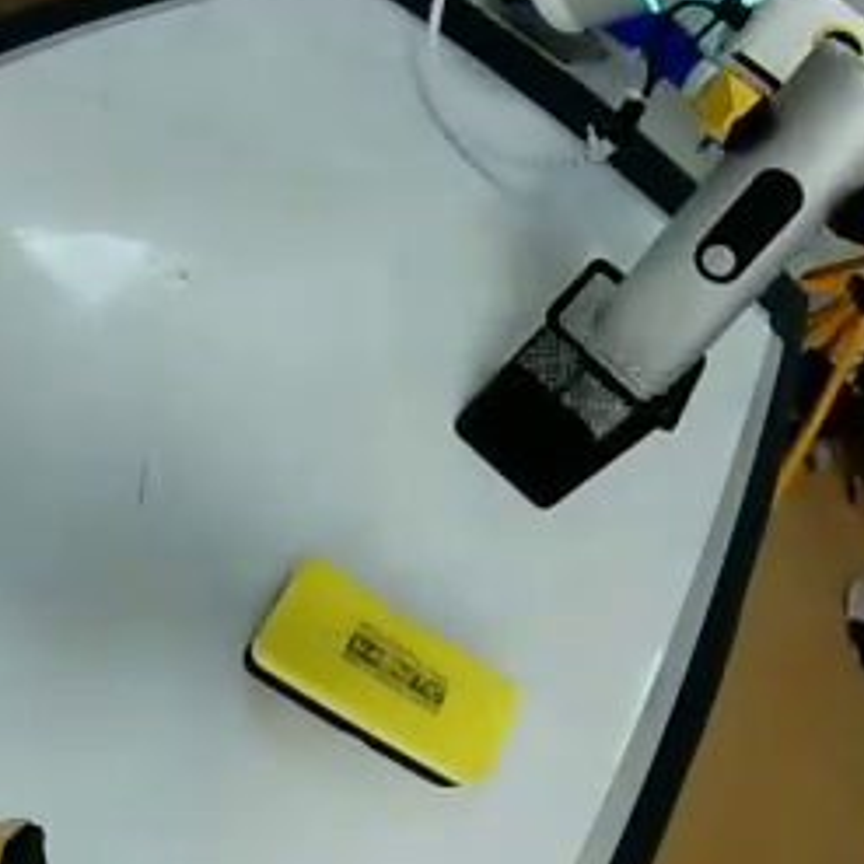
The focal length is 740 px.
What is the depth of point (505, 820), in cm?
31.1
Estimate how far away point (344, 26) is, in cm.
53.3
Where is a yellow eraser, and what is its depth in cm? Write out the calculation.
Pixel: (341, 652)
Edges: (274, 609), (499, 751)
Size in pixels = √((499 − 274)² + (751 − 609)²) = 266 px
Real size ≈ 10.5 cm
Distance from the camera = focal length × real size ÷ size in pixels = 740 × 10.5 ÷ 266 = 29.2 cm
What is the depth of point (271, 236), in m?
0.391
